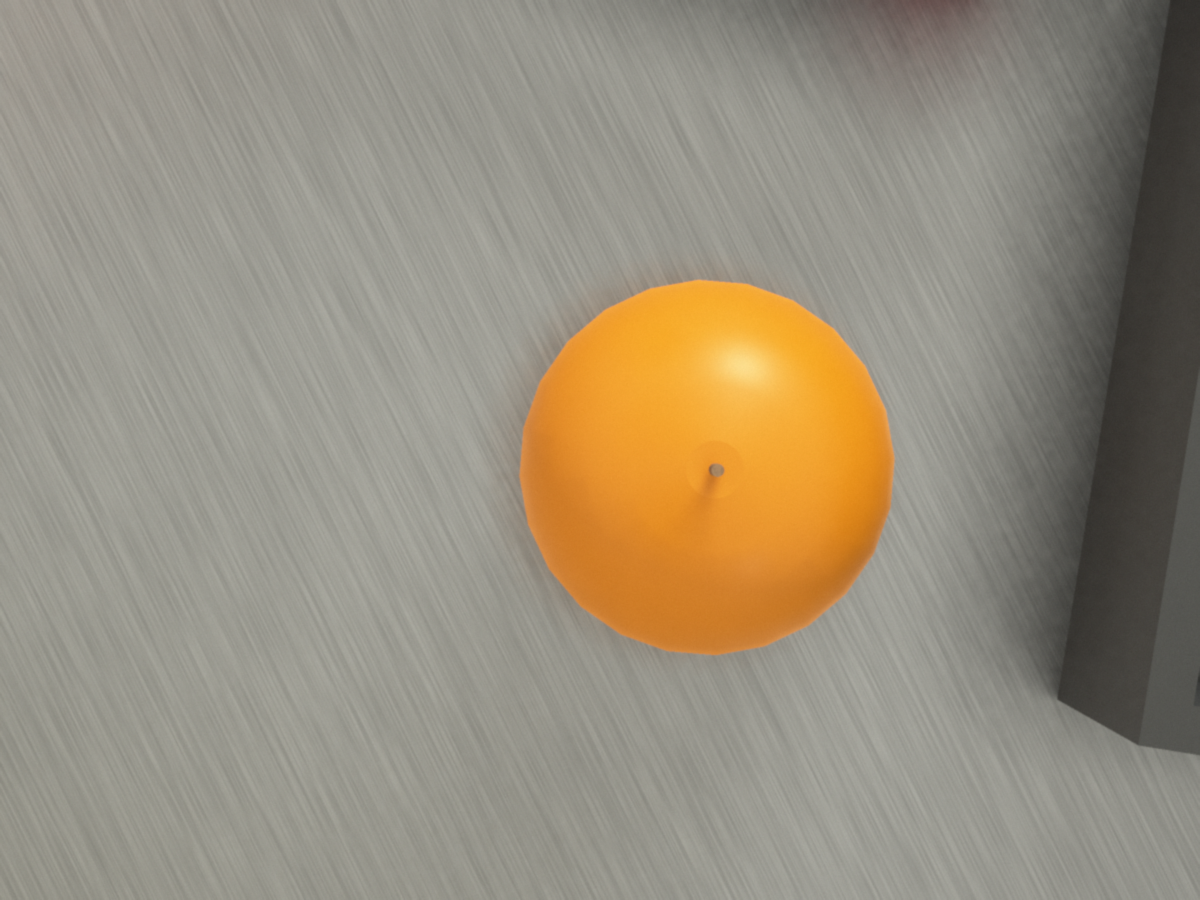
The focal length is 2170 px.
Along the camera's viewing axis, point column 622, row 582 is 435 millimetres out.
The distance from point column 49, row 803 to point column 622, row 582 is 155 millimetres.
The segment joining point column 679, row 419 and point column 618, row 604 has a length of 42 millimetres.
The range from the camera to point column 553, row 439 is 439 millimetres.
In this photo, of point column 1021, row 204 and point column 1135, row 688, the one closer to the camera is point column 1135, row 688.
The depth of point column 679, row 419 is 426 millimetres.
distance from point column 1135, row 688 to point column 553, row 439 is roughly 126 millimetres
Relative to the camera, point column 49, row 803 sits at a depth of 498 millimetres.
